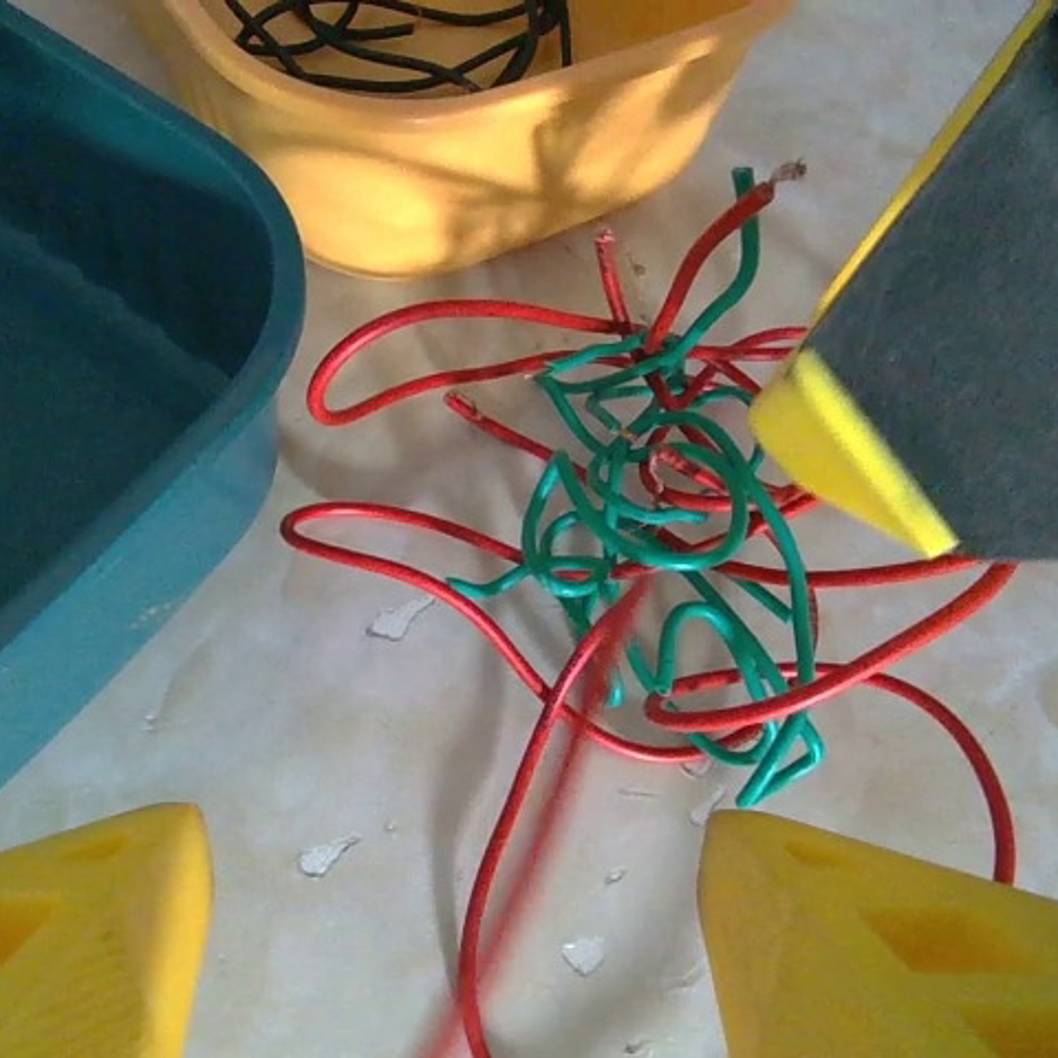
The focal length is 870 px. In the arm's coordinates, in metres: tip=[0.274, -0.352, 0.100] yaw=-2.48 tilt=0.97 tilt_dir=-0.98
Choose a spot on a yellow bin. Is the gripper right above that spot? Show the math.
Yellow bin: at (411, 186)
Going straight down, the gripper lands at: (407, 926)
Offset right in the image ≈ -0.008 m
Offset up in the image ≈ 0.148 m
Image right, in the arm's axes = (cos(yaw), sin(yaw)) = (cos(-2.48), sin(-2.48)) = (-0.789, -0.614)
Image up, in the arm's axes = (-sin(yaw), cos(yaw)) = (0.614, -0.789)
Move = offset right × image right + offset up × image up = -0.008 × (-0.789, -0.614) + 0.148 × (0.614, -0.789) = (0.097, -0.112) m
Goal = tip + move = (0.274, -0.352) + (0.097, -0.112) = (0.371, -0.464) m
Length of the move = √(0.097² + (-0.112)²) = 0.148 m
Lined up (within 0.02 m)? 0.148 ≥ 0.02, so no
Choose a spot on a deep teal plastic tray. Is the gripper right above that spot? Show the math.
Deep teal plastic tray: at (29, 285)
Going straight down, the gripper lands at: (407, 926)
Offset right in the image ≈ -0.104 m
Offset up in the image ≈ 0.150 m
Image right, in the arm's axes = (cos(yaw), sin(yaw)) = (cos(-2.48), sin(-2.48)) = (-0.789, -0.614)
Image up, in the arm's axes = (-sin(yaw), cos(yaw)) = (0.614, -0.789)
Move = offset right × image right + offset up × image up = -0.104 × (-0.789, -0.614) + 0.150 × (0.614, -0.789) = (0.174, -0.054) m
Goal = tip + move = (0.274, -0.352) + (0.174, -0.054) = (0.448, -0.406) m
Length of the move = √(0.174² + (-0.054)²) = 0.182 m
Lined up (within 0.02 m)? 0.182 ≥ 0.02, so no
